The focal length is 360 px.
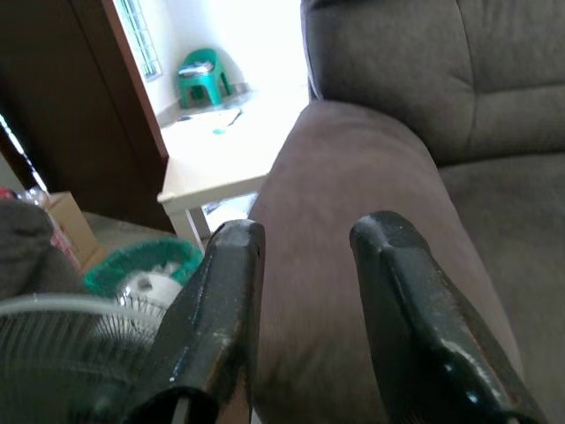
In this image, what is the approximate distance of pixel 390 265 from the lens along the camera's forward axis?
0.073 meters

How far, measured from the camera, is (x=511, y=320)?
384 millimetres

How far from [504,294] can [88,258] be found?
955mm

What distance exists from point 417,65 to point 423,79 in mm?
28

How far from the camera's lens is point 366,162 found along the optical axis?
0.470 metres

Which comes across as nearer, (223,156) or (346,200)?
(346,200)

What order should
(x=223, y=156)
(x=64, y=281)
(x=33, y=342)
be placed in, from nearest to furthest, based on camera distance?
(x=33, y=342), (x=64, y=281), (x=223, y=156)

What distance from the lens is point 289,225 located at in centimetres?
35.7

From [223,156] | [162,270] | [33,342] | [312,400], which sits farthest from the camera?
[223,156]

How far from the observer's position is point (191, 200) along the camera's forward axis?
96.7cm

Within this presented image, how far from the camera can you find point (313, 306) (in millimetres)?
278

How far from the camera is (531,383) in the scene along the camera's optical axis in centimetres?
34.0

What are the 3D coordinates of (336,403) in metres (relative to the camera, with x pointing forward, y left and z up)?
(0.282, -0.041, -0.157)

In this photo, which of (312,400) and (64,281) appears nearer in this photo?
(312,400)

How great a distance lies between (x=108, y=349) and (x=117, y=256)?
1.938 ft

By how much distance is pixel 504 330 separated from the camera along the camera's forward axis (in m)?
0.327

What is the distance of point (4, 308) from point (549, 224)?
0.637 metres

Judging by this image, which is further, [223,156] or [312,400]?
[223,156]

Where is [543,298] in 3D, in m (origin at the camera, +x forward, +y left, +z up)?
(0.394, -0.287, -0.102)

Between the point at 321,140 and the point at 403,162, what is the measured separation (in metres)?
0.128

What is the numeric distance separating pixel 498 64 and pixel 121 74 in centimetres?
99.2

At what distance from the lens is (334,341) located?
26.8cm

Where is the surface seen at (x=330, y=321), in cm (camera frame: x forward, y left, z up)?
(27.2, -3.4, -8.7)
